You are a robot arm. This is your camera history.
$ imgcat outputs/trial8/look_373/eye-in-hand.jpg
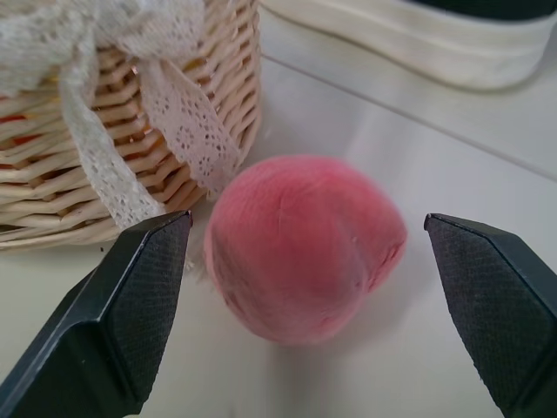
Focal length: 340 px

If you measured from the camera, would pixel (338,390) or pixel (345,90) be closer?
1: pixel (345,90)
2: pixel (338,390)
2: pixel (338,390)
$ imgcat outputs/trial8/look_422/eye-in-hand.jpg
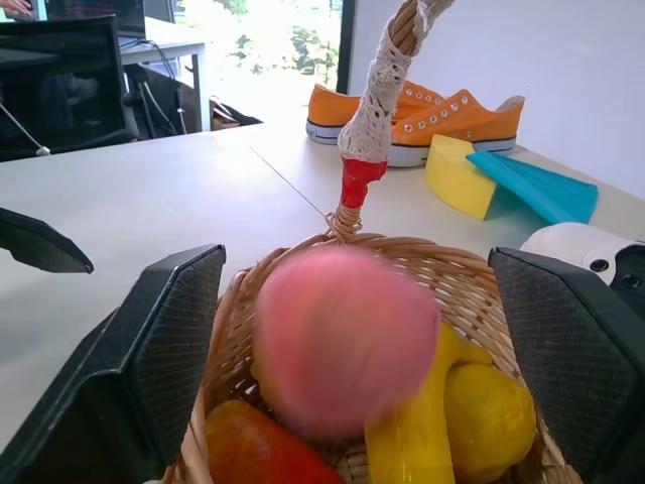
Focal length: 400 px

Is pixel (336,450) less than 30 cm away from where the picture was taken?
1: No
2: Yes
2: Yes
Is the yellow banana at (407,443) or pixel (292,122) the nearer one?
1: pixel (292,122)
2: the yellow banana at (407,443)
2: the yellow banana at (407,443)
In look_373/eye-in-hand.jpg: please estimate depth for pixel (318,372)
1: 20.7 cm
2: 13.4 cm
2: 13.4 cm
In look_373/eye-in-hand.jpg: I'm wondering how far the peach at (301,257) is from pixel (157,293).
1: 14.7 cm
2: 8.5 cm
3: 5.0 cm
3: 5.0 cm
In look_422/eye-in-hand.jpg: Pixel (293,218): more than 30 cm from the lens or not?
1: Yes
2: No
1: Yes
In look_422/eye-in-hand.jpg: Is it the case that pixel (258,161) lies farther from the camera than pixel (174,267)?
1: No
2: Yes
2: Yes
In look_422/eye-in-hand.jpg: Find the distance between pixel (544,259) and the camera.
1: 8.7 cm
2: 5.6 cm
1: 8.7 cm
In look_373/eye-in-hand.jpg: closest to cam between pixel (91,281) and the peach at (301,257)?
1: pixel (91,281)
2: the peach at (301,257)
1: pixel (91,281)
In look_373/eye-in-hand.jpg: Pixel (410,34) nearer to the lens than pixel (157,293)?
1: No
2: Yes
1: No
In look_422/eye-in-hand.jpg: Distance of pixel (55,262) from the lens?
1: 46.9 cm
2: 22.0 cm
2: 22.0 cm
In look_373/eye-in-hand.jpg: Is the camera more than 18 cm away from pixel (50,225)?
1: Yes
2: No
2: No
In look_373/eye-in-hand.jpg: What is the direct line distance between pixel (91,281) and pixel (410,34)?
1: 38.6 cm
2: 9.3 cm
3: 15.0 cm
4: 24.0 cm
4: 24.0 cm
